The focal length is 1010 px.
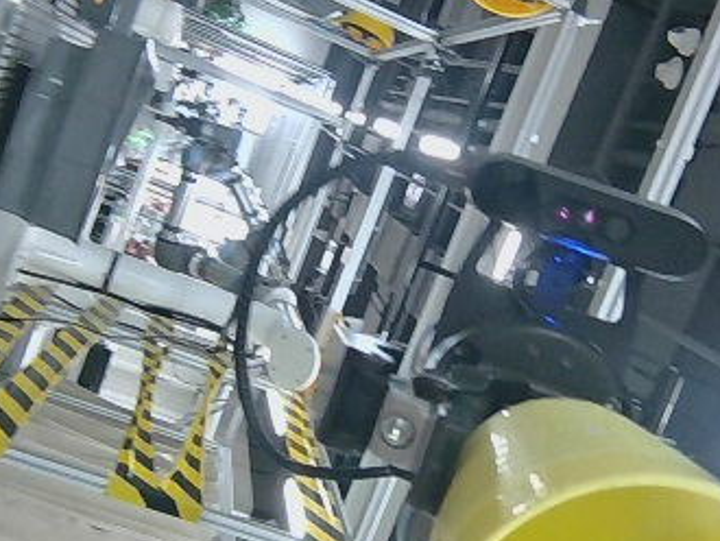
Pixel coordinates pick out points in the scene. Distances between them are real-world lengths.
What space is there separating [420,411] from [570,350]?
0.083 m

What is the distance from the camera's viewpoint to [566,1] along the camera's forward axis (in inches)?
71.24

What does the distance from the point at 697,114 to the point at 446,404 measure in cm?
111.6

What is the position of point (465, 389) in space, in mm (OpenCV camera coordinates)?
(33, 37, 310)

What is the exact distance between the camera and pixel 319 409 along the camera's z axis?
11.92 inches

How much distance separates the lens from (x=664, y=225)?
35.9 cm

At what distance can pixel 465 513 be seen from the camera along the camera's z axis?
0.699 ft

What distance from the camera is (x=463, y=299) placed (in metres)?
0.376

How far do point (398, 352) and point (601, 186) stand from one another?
103mm

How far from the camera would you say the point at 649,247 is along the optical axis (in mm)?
360

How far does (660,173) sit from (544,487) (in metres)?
1.172

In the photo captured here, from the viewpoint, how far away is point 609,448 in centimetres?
20.8

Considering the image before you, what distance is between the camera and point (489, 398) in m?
0.319

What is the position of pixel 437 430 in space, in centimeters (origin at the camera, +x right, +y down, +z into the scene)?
(2.1, 4.4, 27.5)

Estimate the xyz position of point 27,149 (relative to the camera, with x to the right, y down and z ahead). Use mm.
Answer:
(-682, -248, 2103)

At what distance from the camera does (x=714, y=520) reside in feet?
0.688
